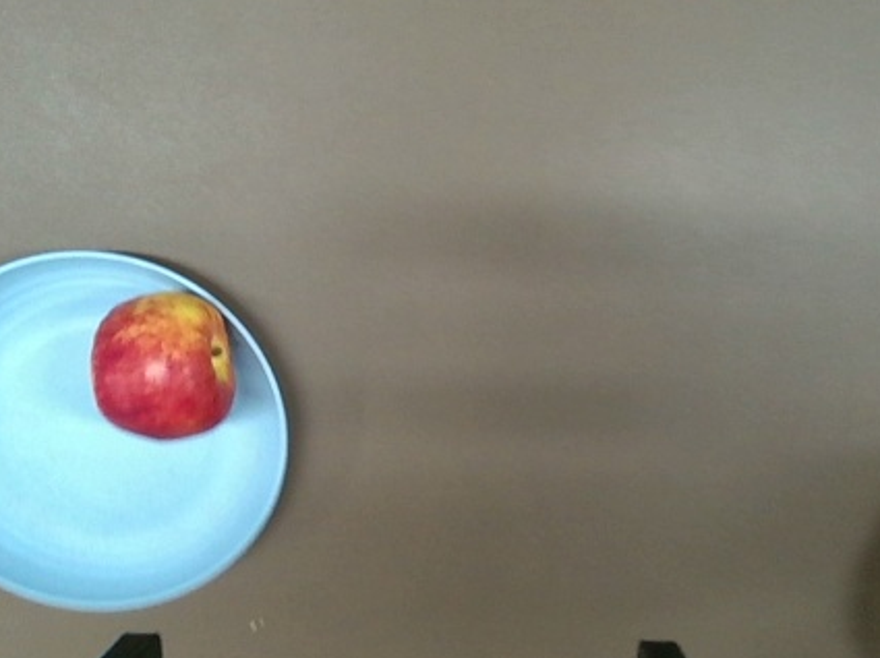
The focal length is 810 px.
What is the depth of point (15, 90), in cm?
40.1
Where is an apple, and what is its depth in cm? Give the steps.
Position in the image: (162, 363)
Edges: (163, 292), (163, 437)
Span in the image = 437 - 292 = 145 px
True span ≈ 6.9 cm
Depth = focal length × true span / span in the image = 810 × 6.9 / 145 = 38.5 cm
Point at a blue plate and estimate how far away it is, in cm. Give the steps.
Position in the image: (69, 510)
Edges: (90, 251), (90, 609)
Span in the image = 609 - 251 = 358 px
True span ≈ 19.9 cm
Depth = focal length × true span / span in the image = 810 × 19.9 / 358 = 45.0 cm
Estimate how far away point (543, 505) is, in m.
0.501
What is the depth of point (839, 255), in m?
0.494
